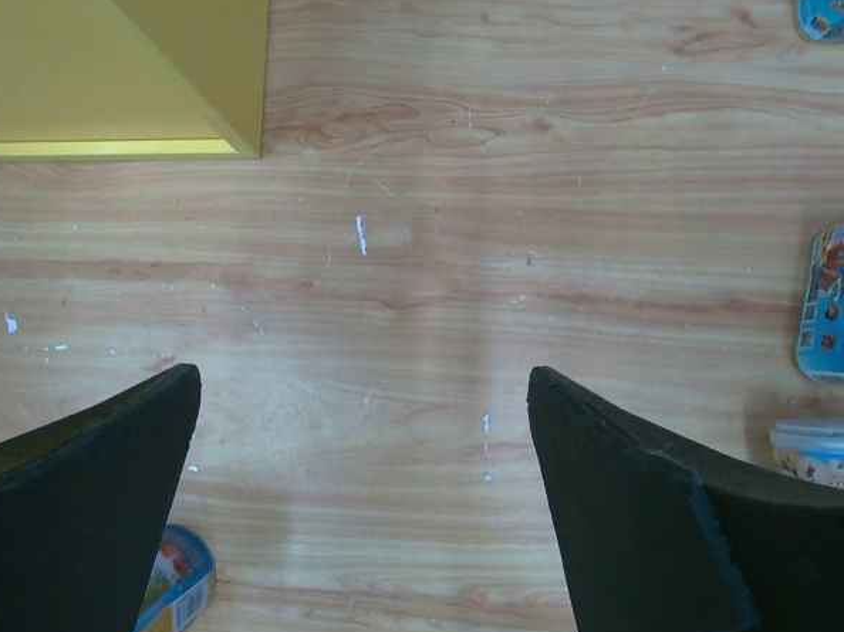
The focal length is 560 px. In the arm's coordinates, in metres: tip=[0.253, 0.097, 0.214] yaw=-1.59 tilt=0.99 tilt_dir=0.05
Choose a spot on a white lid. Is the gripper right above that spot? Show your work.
White lid: at (820, 433)
Going straight down, the gripper lands at: (411, 378)
Gap right in the image: about 0.210 m
Gap up in the image: about -0.028 m
Image right, in the arm's axes = (cos(yaw), sin(yaw)) = (cos(-1.59), sin(-1.59)) = (-0.019, -1.000)
Image up, in the arm's axes = (-sin(yaw), cos(yaw)) = (1.000, -0.019)
Move = gap right * image right + gap up * image up = 0.210 * (-0.019, -1.000) + (-0.028) * (1.000, -0.019) = (-0.032, -0.209) m
Goal = tip + move = (0.253, 0.097) + (-0.032, -0.209) = (0.221, -0.112) m
Length of the move = sqrt((-0.032)^2 + (-0.209)^2) = 0.211 m
Lined up (within 0.02 m)? 0.211 >= 0.02, so no
